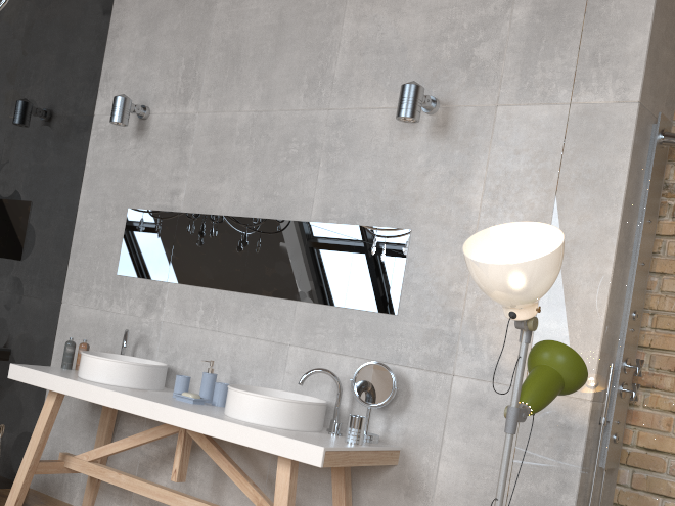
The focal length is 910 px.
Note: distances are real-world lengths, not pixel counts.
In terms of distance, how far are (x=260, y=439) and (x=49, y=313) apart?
7.17ft

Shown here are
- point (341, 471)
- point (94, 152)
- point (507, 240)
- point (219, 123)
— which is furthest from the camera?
point (94, 152)

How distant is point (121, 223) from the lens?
5.06 m

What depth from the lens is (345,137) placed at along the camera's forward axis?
426 centimetres

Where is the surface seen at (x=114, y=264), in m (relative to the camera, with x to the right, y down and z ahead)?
(-1.26, 0.06, 5.04)

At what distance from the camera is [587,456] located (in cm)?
274

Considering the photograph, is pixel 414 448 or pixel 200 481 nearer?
pixel 414 448

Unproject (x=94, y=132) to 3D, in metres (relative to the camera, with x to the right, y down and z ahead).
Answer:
(-1.44, -0.71, 5.32)

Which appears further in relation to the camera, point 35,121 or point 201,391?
point 35,121

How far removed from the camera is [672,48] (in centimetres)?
282

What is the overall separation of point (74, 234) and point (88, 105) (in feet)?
2.50

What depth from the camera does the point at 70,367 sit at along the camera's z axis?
15.5 feet

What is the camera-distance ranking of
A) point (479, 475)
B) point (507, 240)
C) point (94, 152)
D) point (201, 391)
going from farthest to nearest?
point (94, 152), point (201, 391), point (479, 475), point (507, 240)

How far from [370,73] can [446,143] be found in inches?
22.0

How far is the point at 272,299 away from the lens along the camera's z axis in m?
4.35

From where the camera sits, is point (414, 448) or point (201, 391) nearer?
point (414, 448)

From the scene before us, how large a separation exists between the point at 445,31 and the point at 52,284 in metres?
2.68

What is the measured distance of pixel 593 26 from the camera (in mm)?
2974

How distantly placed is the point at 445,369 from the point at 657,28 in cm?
156

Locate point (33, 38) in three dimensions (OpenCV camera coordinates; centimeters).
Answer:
(-168, -118, 498)

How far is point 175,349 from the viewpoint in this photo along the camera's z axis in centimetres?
466

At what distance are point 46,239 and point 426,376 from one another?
252 cm

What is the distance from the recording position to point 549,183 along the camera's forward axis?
3.65m
